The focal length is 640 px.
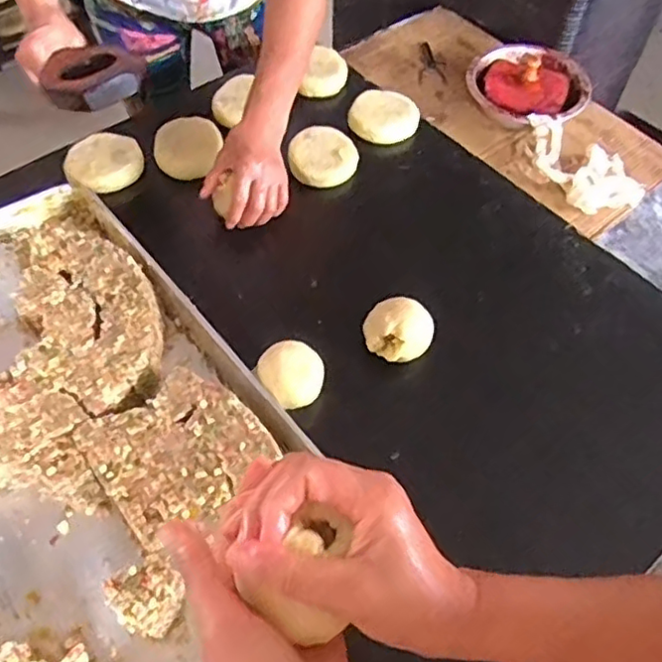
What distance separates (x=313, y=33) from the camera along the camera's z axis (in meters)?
0.835

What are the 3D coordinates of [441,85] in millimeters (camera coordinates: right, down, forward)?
(181, -404, 1056)

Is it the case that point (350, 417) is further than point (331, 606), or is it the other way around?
point (350, 417)

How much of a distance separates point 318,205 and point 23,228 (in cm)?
39.2

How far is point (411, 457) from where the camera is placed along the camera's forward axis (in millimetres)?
694

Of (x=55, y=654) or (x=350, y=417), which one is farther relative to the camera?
(x=350, y=417)

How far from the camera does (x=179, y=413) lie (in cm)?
65.0

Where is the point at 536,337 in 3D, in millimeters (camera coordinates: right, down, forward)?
(254, 9, 788)

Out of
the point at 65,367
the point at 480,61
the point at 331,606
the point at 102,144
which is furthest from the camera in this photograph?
the point at 480,61

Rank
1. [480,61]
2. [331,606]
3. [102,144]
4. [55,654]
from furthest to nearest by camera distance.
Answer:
1. [480,61]
2. [102,144]
3. [55,654]
4. [331,606]

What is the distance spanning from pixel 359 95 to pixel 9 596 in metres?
0.801

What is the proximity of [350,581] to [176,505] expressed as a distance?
1.097 ft

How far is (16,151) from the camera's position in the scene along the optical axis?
83.11 inches

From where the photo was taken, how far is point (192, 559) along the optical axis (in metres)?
0.314

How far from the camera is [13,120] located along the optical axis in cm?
206.0

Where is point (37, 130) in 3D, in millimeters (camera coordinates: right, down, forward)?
(-964, -657, 2095)

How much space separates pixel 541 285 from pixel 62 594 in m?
0.653

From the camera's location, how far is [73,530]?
632mm

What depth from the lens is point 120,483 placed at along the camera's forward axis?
60.2 centimetres

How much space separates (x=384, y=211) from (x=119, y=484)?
506 millimetres

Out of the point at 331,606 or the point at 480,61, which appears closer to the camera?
the point at 331,606

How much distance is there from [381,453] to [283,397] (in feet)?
0.400

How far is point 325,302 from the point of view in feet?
2.666
